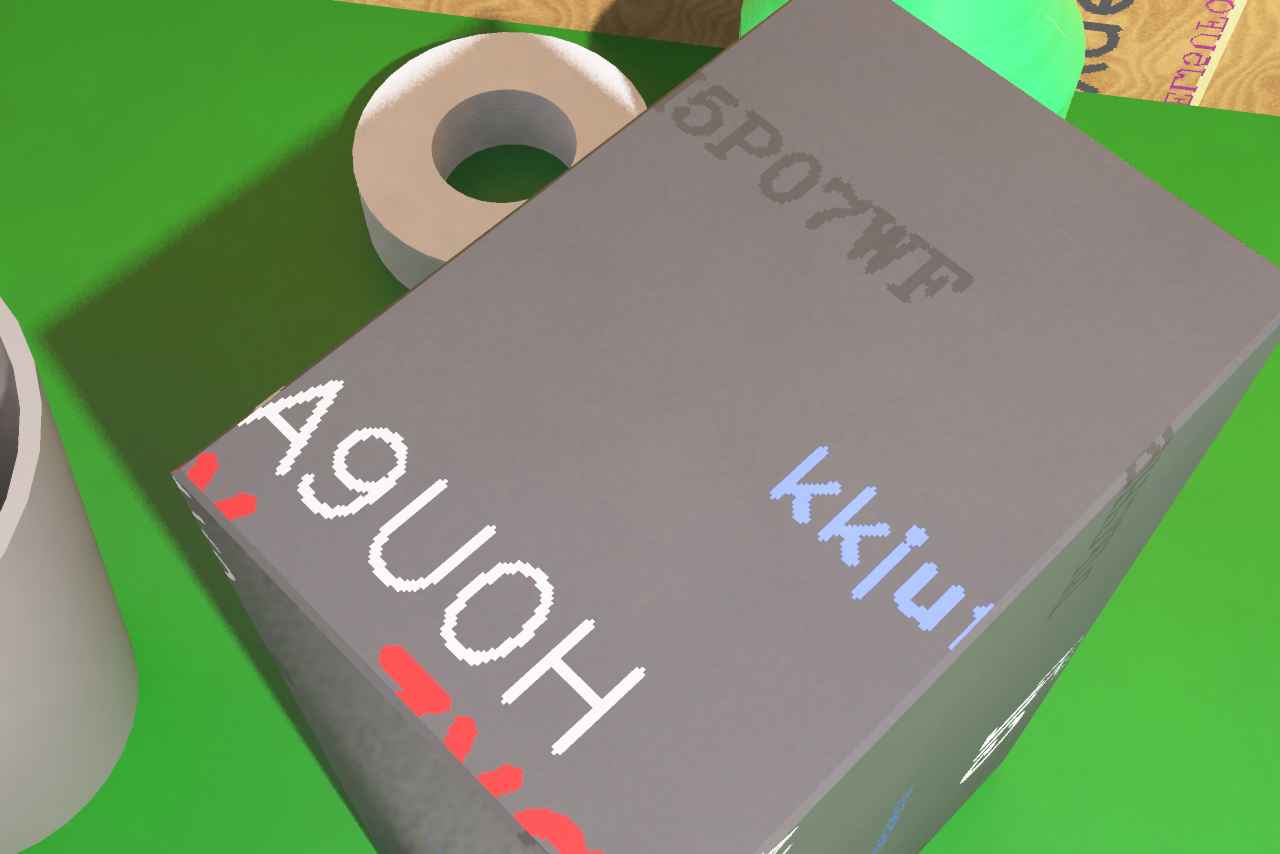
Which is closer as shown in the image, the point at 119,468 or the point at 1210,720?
the point at 1210,720

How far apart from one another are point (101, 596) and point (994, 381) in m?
0.171

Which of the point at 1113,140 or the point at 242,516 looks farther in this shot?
the point at 1113,140

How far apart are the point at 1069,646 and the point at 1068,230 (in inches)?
3.47

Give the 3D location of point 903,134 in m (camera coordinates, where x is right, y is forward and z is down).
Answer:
(0.028, 0.170, -0.032)

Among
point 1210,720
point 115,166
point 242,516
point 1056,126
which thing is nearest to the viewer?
point 242,516

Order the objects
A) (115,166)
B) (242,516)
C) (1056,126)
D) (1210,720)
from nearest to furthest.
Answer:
(242,516) < (1056,126) < (1210,720) < (115,166)

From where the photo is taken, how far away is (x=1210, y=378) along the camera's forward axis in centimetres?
15.5

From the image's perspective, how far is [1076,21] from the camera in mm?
266

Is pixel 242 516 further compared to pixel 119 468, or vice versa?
pixel 119 468

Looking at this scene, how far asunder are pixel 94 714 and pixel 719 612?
16.9 cm

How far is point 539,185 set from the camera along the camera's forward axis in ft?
1.197

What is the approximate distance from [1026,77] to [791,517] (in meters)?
0.134

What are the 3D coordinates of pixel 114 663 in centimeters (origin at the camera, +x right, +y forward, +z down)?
(-9.3, 27.9, 4.2)

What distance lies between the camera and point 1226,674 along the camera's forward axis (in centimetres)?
30.6

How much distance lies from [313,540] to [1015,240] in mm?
77

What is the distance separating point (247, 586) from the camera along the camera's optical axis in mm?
163

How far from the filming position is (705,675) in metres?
0.140

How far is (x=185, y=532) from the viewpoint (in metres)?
0.321

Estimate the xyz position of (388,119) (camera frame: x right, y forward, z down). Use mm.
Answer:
(-56, 350, -68)

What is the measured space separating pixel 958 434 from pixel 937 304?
0.049 ft

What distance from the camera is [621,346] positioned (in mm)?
157

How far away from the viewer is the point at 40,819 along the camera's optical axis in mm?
280
